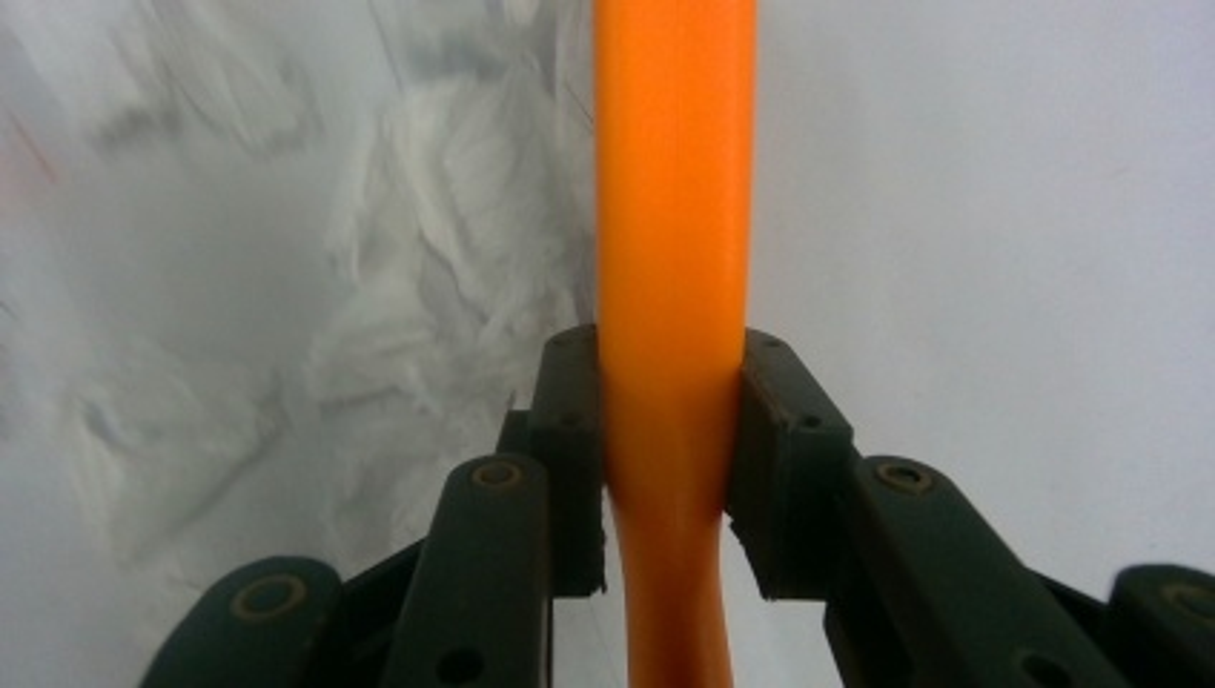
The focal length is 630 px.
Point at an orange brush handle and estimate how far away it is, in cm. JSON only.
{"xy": [671, 44], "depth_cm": 7.9}
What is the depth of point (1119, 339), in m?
0.193
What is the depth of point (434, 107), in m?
0.161
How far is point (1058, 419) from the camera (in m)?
0.191
